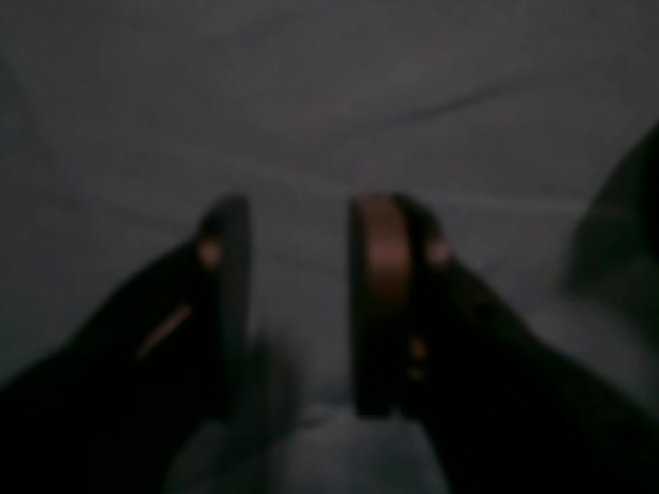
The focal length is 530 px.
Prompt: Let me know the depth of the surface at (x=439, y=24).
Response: Around 14.8 cm.

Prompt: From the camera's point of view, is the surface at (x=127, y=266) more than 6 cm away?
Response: Yes.

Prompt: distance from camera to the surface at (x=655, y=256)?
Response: Around 14.5 cm.

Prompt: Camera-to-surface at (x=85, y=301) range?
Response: Around 15.1 cm.

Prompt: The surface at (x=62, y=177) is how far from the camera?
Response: Around 15.2 cm.

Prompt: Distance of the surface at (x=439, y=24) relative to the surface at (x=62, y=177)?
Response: Around 11.4 cm.

